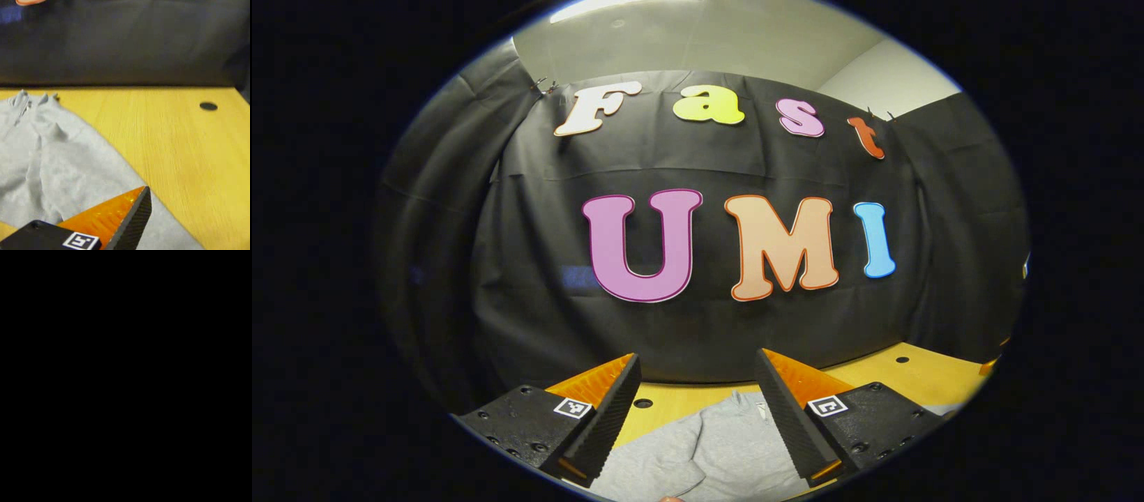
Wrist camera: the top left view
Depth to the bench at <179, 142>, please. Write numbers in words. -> Forty-five centimetres
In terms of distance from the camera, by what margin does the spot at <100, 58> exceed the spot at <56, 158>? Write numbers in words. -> Twenty-seven centimetres
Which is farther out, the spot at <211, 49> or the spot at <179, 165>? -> The spot at <211, 49>
